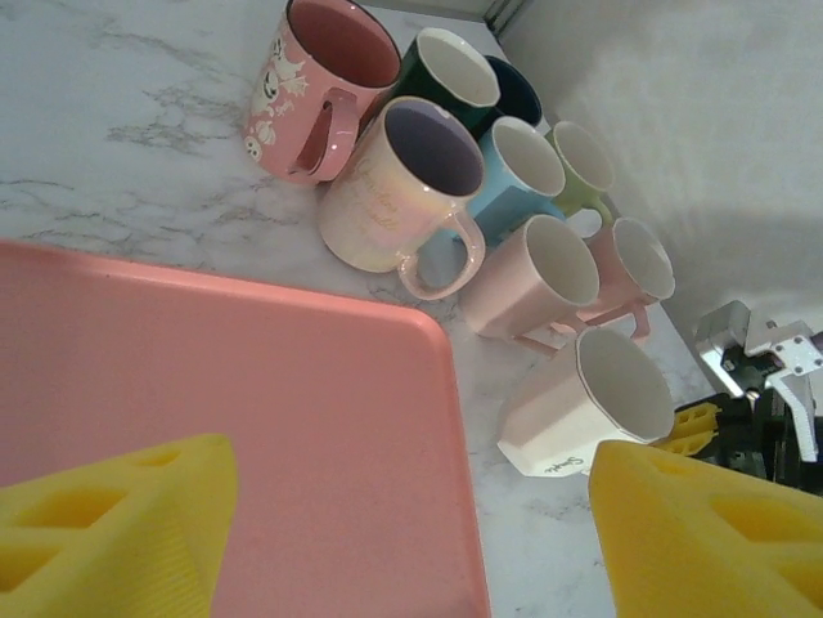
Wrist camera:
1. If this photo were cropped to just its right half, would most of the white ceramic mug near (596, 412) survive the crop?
yes
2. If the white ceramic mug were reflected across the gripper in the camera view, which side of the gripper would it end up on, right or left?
left
